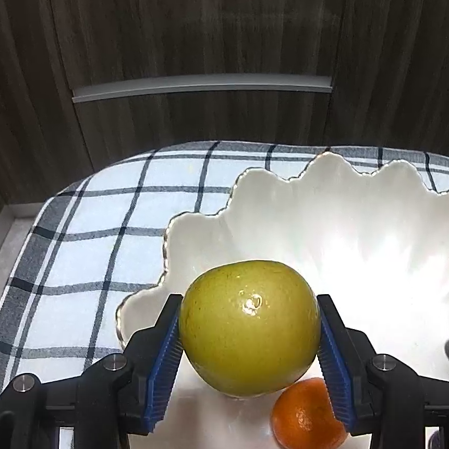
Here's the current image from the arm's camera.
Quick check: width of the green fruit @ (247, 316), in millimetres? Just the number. 42
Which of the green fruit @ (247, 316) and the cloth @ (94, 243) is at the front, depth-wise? green fruit
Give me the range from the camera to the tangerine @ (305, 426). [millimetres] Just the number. 131
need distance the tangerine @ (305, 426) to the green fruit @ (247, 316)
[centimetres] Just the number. 9.1
